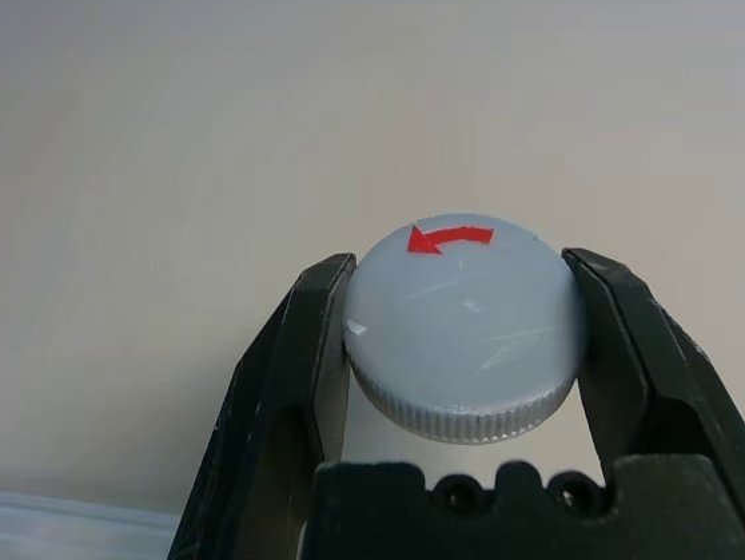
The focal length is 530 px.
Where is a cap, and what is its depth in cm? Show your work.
Position in the image: (466, 326)
Opposite edges: (346, 329), (582, 329)
Apparent size = 582 - 346 = 236 px
Actual size: about 4.8 cm
Distance = focal length * actual size / apparent size = 530 * 4.8 / 236 = 10.8 cm
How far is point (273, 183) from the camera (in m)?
0.315
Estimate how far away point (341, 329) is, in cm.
10.6
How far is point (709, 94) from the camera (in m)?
0.353
